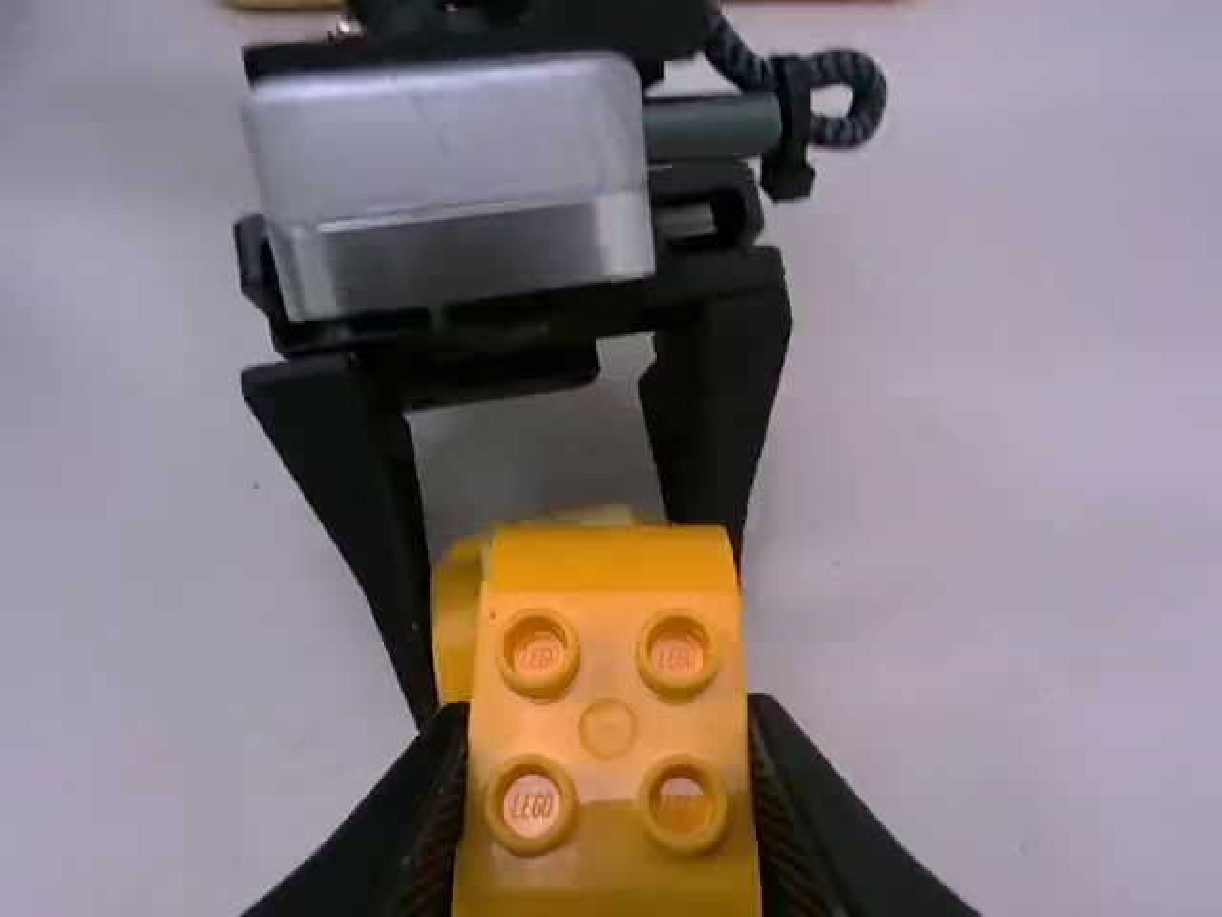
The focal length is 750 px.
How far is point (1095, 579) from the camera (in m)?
0.192
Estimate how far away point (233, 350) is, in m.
0.234
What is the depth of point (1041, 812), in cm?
16.0
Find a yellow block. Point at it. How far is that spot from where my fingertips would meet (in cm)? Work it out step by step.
Where the fingertips would meet: pixel (618, 742), depth ≈ 9.5 cm
Yellow block: pixel (608, 774), depth ≈ 8.1 cm
Ahead = object depth - fingertip depth = 8.1 - 9.5 = -1.4 cm
Right of the fingertips ≈ -0.1 cm
Down from the fingertips ≈ -0.2 cm
Distance = sqrt(ahead^2 + right^2 + down^2) = sqrt((-1.4)^2 + (-0.1)^2 + (-0.2)^2) = 1.4 cm
